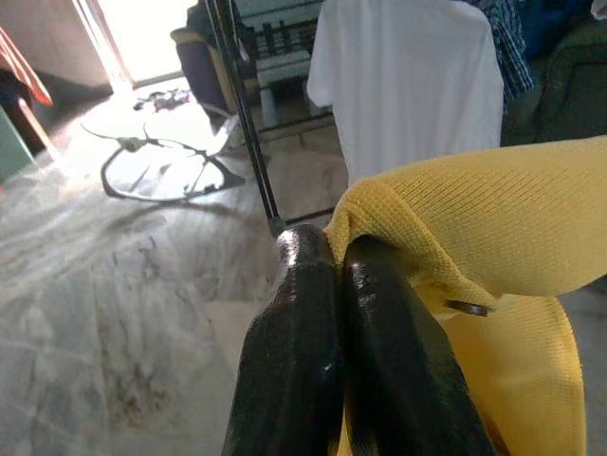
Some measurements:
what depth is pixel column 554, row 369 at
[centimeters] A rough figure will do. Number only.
13
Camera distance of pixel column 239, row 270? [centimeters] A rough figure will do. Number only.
122
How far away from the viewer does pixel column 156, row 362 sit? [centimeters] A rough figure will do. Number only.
101
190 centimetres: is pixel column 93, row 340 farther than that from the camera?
Nope
